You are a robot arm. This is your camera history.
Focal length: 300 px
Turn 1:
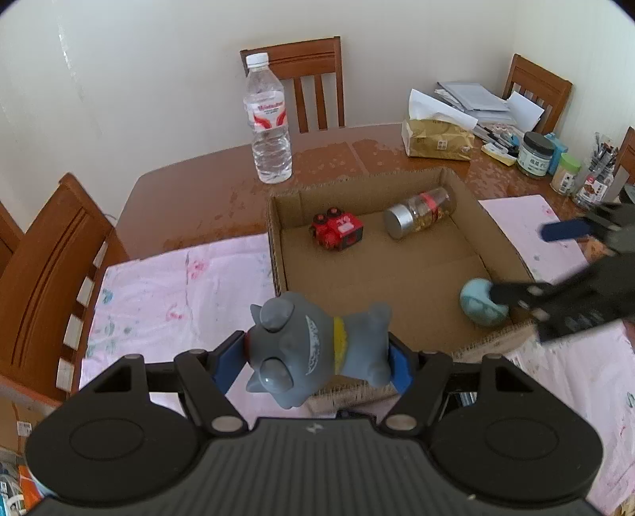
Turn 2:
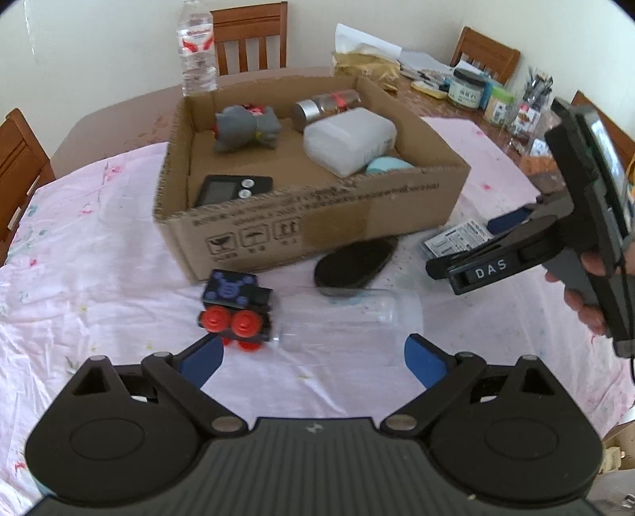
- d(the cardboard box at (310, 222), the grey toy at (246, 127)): 15.6 cm.
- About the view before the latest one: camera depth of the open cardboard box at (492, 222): 29.0 cm.
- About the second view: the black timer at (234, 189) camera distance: 26.0 cm.
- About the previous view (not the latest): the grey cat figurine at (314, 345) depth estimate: 11.7 cm.
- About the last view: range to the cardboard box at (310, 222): 21.2 cm.
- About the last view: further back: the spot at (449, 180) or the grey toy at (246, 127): The grey toy at (246, 127).
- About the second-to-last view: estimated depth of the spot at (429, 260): 34.3 cm.
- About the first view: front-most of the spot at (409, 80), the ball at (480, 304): The ball at (480, 304).
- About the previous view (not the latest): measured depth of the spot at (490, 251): 30.4 cm.
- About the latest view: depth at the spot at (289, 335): 20.9 cm.
